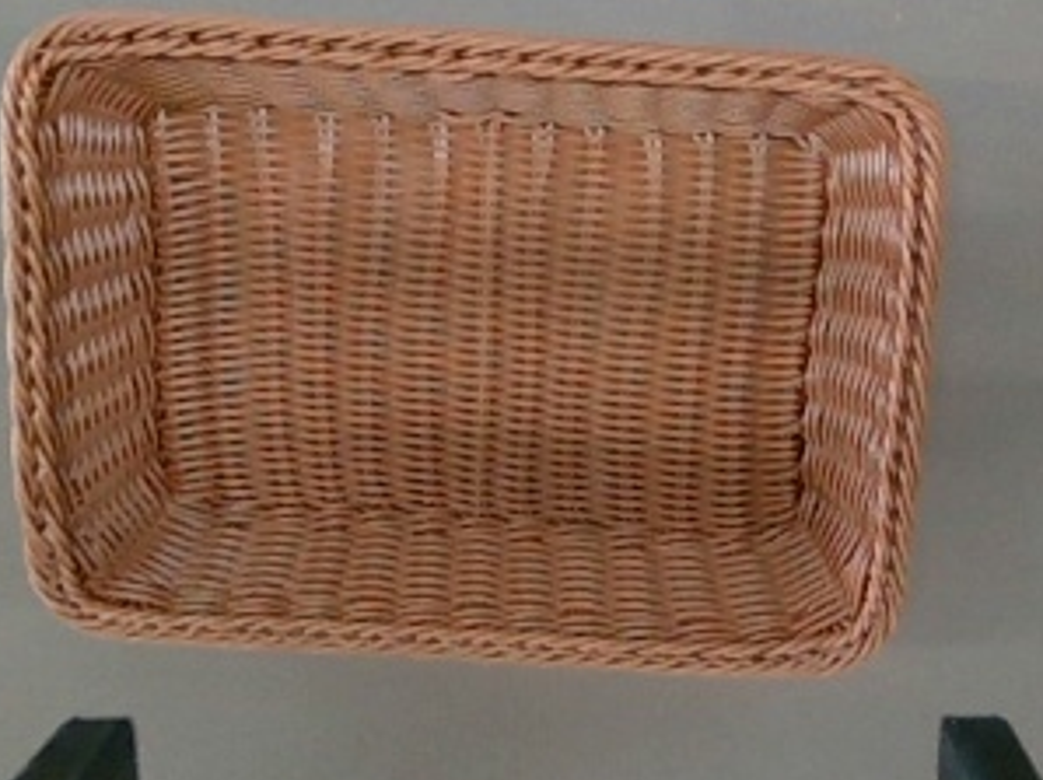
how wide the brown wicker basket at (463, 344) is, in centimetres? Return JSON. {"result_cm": 23.8}
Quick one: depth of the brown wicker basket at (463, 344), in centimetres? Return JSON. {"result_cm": 56.9}
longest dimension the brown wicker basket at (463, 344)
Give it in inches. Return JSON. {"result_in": 13.5}
